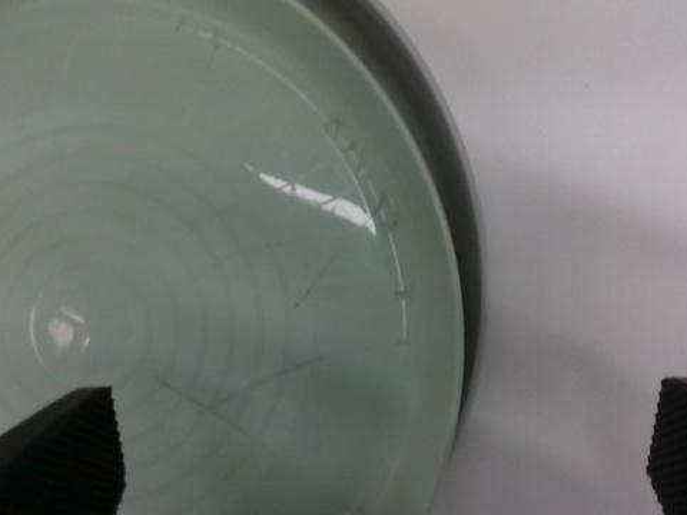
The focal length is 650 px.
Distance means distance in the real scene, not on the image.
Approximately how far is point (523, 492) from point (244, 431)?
2.68 inches

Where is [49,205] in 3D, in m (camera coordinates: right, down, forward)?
(-0.073, -0.013, 0.162)

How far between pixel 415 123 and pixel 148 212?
6.8 centimetres

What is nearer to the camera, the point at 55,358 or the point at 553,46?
the point at 553,46

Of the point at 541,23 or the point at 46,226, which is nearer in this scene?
the point at 541,23

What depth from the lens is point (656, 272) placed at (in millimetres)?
141

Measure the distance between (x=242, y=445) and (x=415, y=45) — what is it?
0.340 ft

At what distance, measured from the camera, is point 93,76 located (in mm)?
157

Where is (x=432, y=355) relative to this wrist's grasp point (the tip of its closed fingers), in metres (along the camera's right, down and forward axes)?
(0.011, -0.010, 0.031)

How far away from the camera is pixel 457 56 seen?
0.476 ft

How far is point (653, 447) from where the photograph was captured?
11.8 cm

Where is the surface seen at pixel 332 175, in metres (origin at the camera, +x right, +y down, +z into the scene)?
(-0.002, -0.019, 0.150)

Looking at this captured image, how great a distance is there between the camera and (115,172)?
0.158 meters

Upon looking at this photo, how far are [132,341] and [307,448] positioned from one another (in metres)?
0.051

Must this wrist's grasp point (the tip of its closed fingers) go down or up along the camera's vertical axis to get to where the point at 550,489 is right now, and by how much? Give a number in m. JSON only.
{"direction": "down", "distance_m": 0.022}

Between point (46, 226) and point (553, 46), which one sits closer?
point (553, 46)

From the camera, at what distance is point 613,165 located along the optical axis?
14.1cm

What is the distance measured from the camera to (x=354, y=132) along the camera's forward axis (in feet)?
0.486

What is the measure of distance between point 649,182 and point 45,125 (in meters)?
0.142

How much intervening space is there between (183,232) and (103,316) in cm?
3.0

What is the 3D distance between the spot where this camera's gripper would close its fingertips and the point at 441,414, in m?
0.035

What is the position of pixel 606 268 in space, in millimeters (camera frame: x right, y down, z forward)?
(58, 2, 143)

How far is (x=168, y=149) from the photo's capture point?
156 millimetres

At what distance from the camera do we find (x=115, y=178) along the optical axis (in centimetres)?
15.9

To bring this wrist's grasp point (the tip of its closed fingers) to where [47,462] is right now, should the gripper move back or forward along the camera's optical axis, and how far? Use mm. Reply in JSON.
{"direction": "back", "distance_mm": 22}
